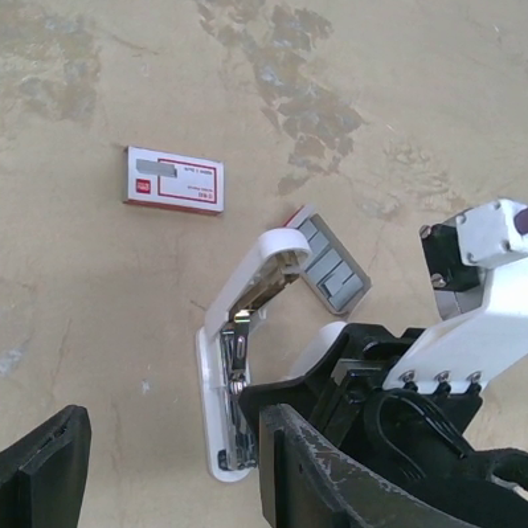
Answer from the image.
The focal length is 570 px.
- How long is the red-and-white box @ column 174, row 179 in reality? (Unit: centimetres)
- 6.9 cm.
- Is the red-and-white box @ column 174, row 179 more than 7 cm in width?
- No.
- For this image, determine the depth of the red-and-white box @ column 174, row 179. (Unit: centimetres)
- 38.3 cm.
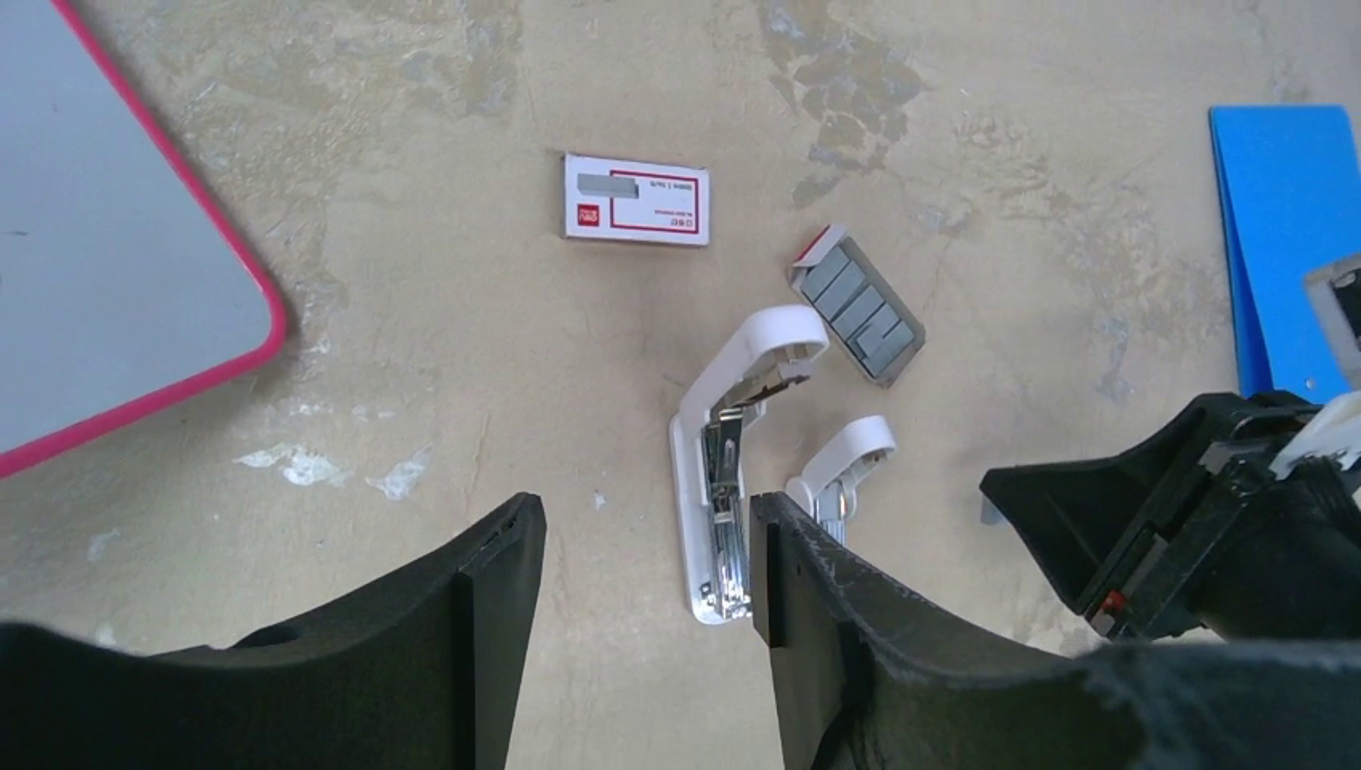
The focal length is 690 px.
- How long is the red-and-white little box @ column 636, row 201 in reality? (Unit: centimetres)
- 6.9 cm.
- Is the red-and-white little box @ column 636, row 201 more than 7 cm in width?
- No.
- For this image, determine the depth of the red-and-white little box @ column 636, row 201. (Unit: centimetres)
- 31.7 cm.
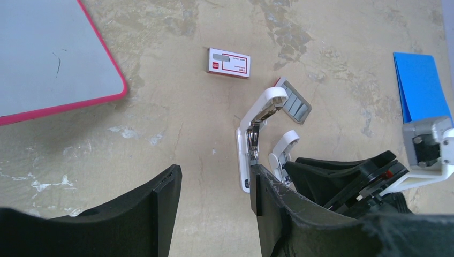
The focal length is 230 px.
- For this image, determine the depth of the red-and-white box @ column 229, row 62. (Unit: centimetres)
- 35.9 cm.
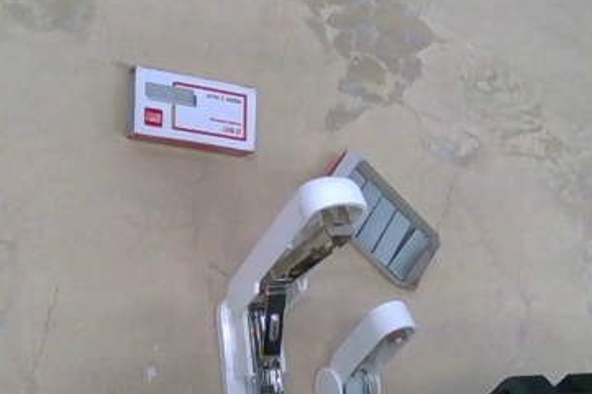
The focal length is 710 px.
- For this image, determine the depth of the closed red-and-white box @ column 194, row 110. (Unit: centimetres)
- 37.2 cm.
